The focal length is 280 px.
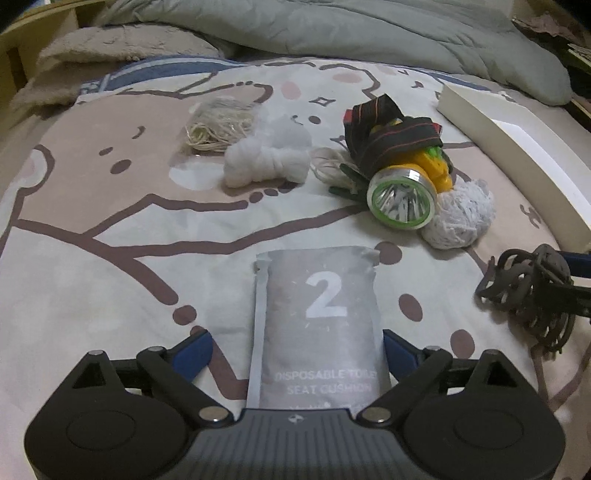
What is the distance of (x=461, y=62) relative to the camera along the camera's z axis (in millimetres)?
553

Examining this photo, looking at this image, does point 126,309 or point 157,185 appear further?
point 157,185

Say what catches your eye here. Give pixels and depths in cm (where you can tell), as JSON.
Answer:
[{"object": "knotted white cloth", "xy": [267, 162], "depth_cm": 21.1}, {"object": "white net ball", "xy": [460, 214]}, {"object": "grey sachet", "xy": [321, 314], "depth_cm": 13.3}, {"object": "bed", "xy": [110, 266], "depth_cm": 16.3}, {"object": "yellow headlamp", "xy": [402, 192], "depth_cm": 17.3}]

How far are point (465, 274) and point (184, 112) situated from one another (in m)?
0.378

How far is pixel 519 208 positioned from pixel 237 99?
0.392m

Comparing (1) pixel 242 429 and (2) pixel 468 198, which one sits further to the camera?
(2) pixel 468 198

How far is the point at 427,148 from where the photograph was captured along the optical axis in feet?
0.568

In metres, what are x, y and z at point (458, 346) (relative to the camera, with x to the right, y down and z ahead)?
(0.106, 0.050, 0.151)

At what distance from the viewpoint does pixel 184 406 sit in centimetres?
6.3

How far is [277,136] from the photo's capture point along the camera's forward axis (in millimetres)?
222

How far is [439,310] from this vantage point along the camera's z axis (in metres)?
0.165

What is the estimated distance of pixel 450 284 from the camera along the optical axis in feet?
0.579

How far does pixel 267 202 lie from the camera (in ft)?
0.710

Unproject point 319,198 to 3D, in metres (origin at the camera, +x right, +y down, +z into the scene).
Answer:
(0.020, -0.058, 0.222)

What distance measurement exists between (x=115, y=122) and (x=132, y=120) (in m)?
0.028

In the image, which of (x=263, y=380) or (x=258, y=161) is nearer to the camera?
(x=263, y=380)

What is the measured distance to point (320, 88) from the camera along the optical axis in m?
0.350

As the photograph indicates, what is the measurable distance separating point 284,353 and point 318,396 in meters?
0.026
